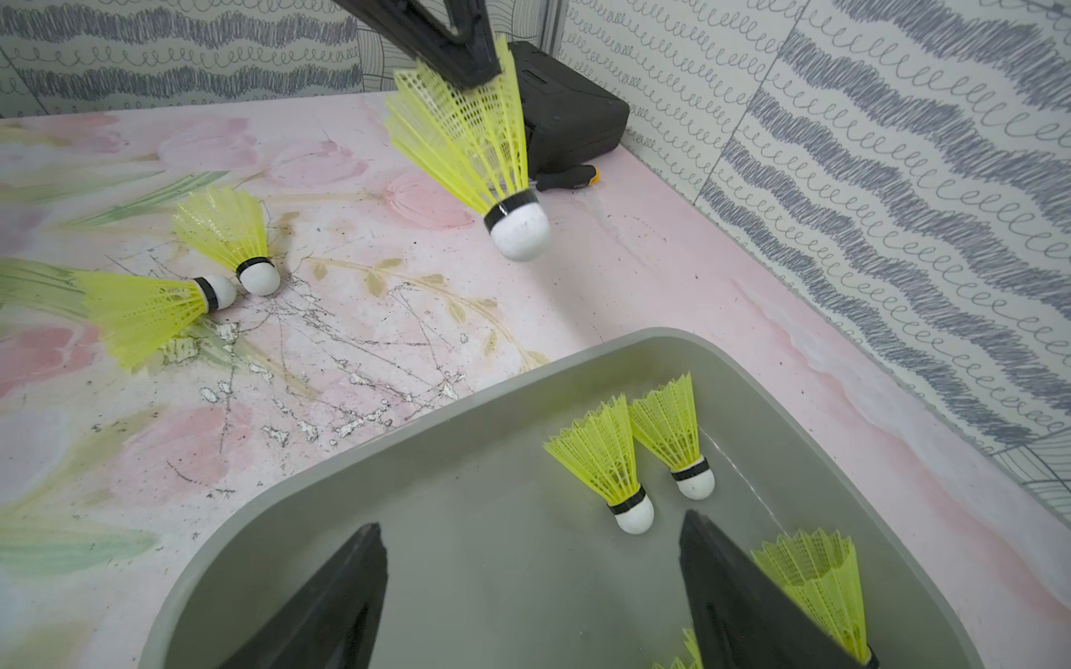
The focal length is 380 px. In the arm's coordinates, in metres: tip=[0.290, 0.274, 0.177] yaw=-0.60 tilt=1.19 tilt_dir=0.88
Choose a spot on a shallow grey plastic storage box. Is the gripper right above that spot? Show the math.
Shallow grey plastic storage box: at (522, 583)
Going straight down, the gripper lands at: (473, 614)
Error right in the image ~ 0.027 m
Error up in the image ~ 0.015 m
Image right, in the arm's axes = (cos(yaw), sin(yaw)) = (cos(-0.60), sin(-0.60)) = (0.825, -0.565)
Image up, in the arm's axes = (-sin(yaw), cos(yaw)) = (0.565, 0.825)
Move = error right * image right + error up * image up = 0.027 * (0.825, -0.565) + 0.015 * (0.565, 0.825) = (0.031, -0.003) m
Goal = tip + move = (0.290, 0.274) + (0.031, -0.003) = (0.321, 0.271) m
Length of the move = sqrt(0.031**2 + (-0.003)**2) = 0.031 m
Lined up (within 0.02 m)? 0.031 >= 0.02, so no
